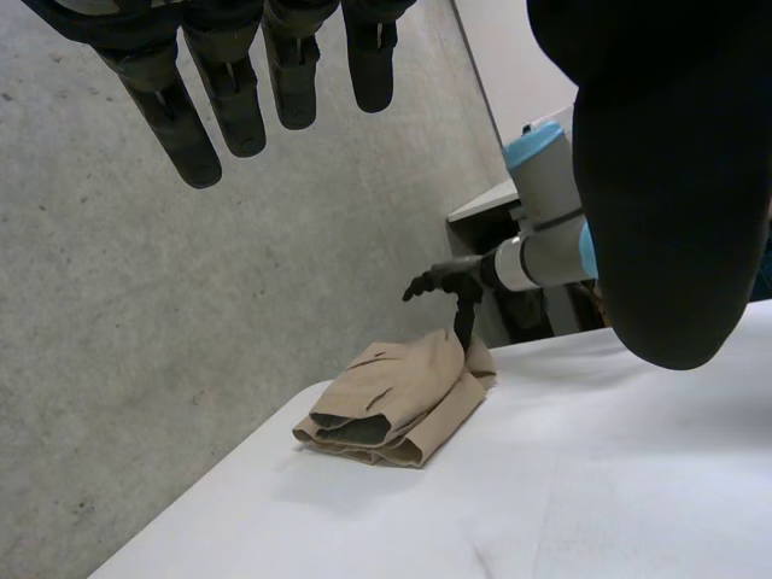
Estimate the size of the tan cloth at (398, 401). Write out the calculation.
Real size ≈ 20.3 cm
Endpoints: (346, 457), (457, 340)
Apparent size = √((457 - 346)² + (457 - 340)²) = 161 px
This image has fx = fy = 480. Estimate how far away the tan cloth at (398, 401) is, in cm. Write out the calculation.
Distance from the camera = focal length × real size / apparent size = 480 × 20.3 / 161 = 60.5 cm
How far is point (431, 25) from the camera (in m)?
2.111
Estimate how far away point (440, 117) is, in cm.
194.5
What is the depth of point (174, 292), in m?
0.760
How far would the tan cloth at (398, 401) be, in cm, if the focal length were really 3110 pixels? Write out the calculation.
Distance from the camera = focal length × real size / apparent size = 3110 × 20.3 / 161 = 392.1 cm
